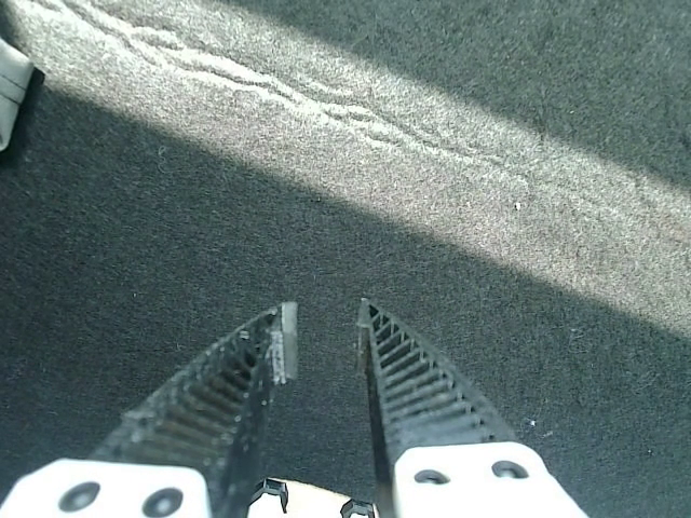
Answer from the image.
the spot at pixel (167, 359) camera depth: 24.5 cm.
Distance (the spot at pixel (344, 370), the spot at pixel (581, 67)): 17.9 cm.
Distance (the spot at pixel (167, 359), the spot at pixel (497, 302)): 16.6 cm.
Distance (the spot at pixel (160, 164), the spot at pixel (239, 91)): 4.8 cm.
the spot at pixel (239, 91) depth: 21.3 cm.
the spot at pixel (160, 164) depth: 22.1 cm.
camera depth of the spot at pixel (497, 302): 24.4 cm.
